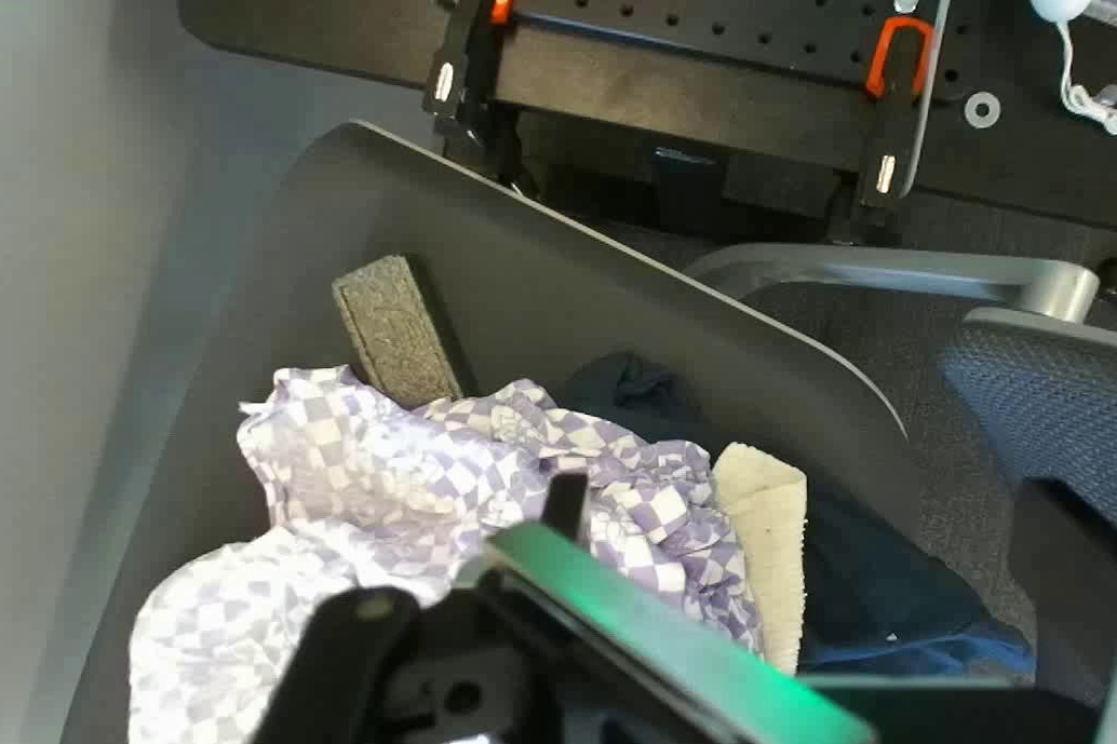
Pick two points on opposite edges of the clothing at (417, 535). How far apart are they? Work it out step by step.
Actual size: about 34.2 cm
Endpoints: (149, 597), (708, 469)
Size in pixels = sqrt((708 - 149)^2 + (597 - 469)^2) = 573 px
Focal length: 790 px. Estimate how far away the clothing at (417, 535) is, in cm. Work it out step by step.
Distance from the camera = focal length * actual size / size in pixels = 790 * 34.2 / 573 = 47.2 cm
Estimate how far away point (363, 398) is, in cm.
44.2
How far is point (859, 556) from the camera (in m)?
0.444
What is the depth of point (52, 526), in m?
0.591
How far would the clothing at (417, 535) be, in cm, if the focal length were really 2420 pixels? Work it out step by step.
Distance from the camera = focal length * actual size / size in pixels = 2420 * 34.2 / 573 = 144.4 cm
